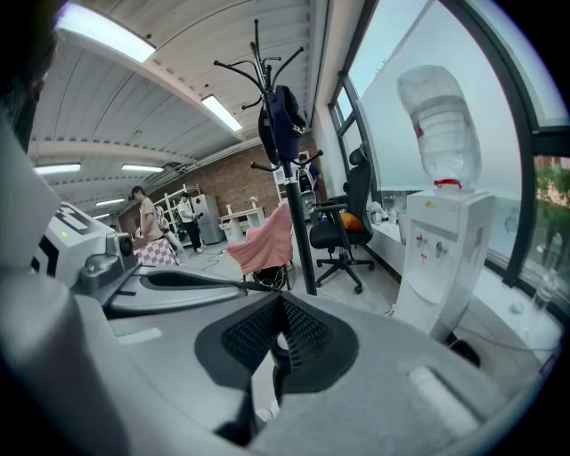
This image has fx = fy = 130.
0.75m: is the umbrella at pixel (284, 120) farther than that from the camera?
(1) No
(2) Yes
Answer: 1
Say the depth of point (192, 159).
(1) 6.02m
(2) 3.42m
(3) 1.94m
(4) 1.10m
Answer: 2
Estimate the distance from the camera to point (295, 256).
(1) 1.94m
(2) 2.77m
Answer: 1
Is point (336, 261) less than 0.9m from the camera?
(1) No
(2) Yes
Answer: 1
Depth difference? point (269, 191) vs. point (275, 233).
(1) 3.52m
(2) 2.51m
(3) 1.79m
Answer: 2
What distance is point (327, 234) from the camera at?
(1) 1.12m
(2) 0.61m
Answer: 1
Could you estimate how far point (254, 150) is from the camera?
(1) 3.40m
(2) 15.24m
(3) 7.20m
Answer: 1
Straight-line distance, point (295, 256) to the umbrella at pixel (284, 120)?
(1) 1.79m
(2) 0.83m
(3) 0.38m
(4) 0.18m
Answer: 1
